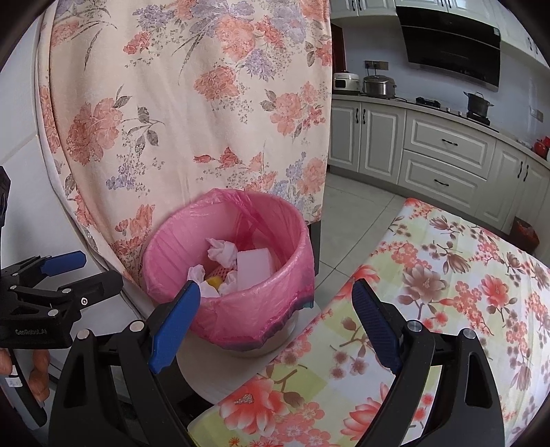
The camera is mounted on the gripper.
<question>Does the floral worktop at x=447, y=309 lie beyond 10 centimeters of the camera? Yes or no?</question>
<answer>Yes.</answer>
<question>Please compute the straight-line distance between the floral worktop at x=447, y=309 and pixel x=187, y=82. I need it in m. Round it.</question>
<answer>About 0.55 meters apart.</answer>
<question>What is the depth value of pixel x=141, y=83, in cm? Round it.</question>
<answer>Roughly 23 centimeters from the viewpoint.</answer>
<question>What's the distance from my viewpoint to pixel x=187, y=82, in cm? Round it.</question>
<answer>Its depth is about 28 centimeters.</answer>
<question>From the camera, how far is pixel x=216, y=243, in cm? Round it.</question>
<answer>Maybe 40 centimeters.</answer>
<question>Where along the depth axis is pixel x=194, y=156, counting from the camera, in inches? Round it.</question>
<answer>I'd say 14 inches.</answer>
